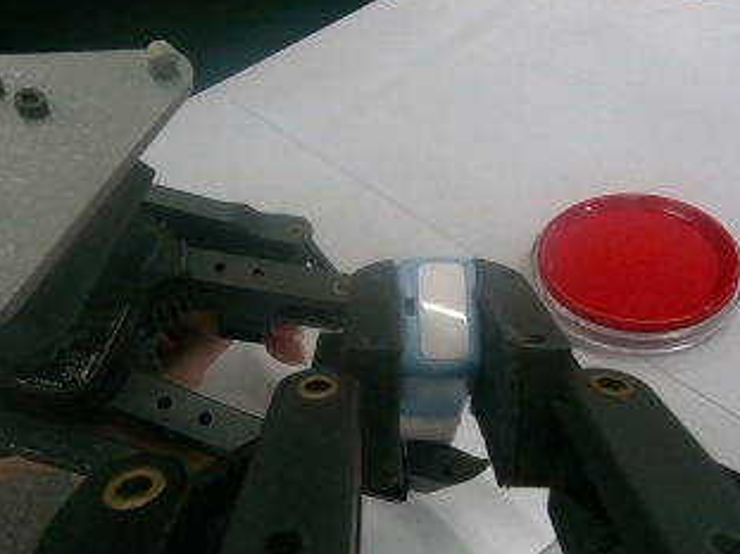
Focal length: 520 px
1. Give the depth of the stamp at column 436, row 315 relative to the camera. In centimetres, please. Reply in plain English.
The estimated depth of the stamp at column 436, row 315 from the camera is 9.0 cm.
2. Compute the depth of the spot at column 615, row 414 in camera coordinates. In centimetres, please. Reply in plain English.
The camera sees the spot at column 615, row 414 at a depth of 6.3 cm.
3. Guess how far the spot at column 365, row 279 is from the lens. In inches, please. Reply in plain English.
The camera sees the spot at column 365, row 279 at a depth of 3.7 in.
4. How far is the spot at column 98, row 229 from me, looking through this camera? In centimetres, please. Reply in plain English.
From the viewpoint of this photo, the spot at column 98, row 229 is 11.4 cm away.
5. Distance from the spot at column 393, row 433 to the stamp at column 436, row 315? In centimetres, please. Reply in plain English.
From the stamp at column 436, row 315 to the spot at column 393, row 433 it is 2.2 cm.
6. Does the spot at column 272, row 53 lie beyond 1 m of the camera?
No.
